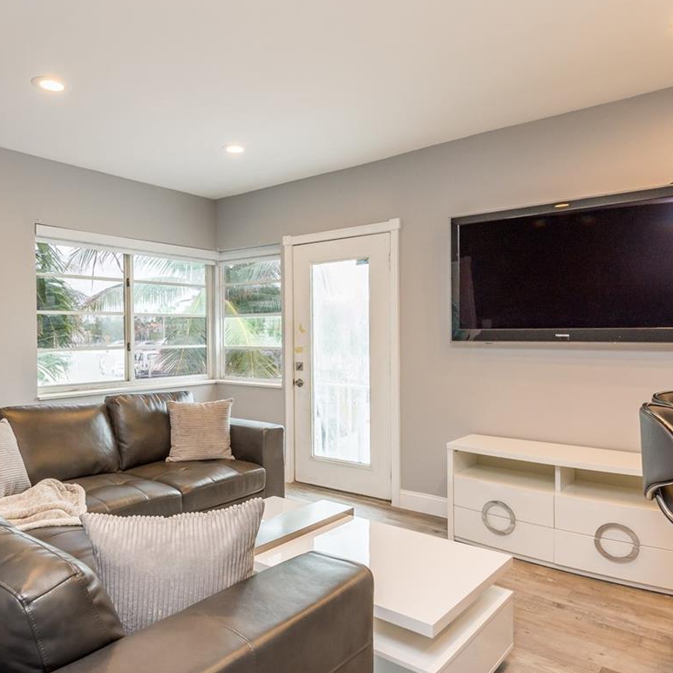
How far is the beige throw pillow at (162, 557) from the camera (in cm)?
119.1
